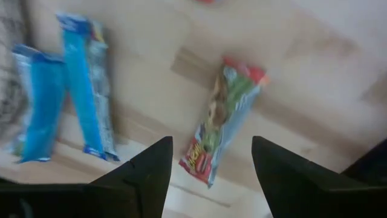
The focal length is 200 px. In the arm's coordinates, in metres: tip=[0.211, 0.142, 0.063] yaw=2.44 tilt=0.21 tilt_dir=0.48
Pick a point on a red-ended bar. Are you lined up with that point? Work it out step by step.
Red-ended bar: at (223, 121)
Where the gripper would land: (213, 84)
Offset right in the picture ≈ 0.011 m
Offset up in the picture ≈ -0.032 m
Picture right, in the arm's axes = (cos(yaw), sin(yaw)) = (cos(2.44), sin(2.44)) = (-0.764, 0.645)
Picture up, in the arm's axes = (-sin(yaw), cos(yaw)) = (-0.645, -0.764)
Move = offset right · picture right + offset up · picture up = 0.011 · (-0.764, 0.645) + (-0.032) · (-0.645, -0.764) = (0.012, 0.032) m
New position = tip + move = (0.211, 0.142) + (0.012, 0.032) = (0.223, 0.174) m
Length of the move = √(0.012² + 0.032²) = 0.034 m
Lined up (within 0.02 m)? 0.034 ≥ 0.02, so no
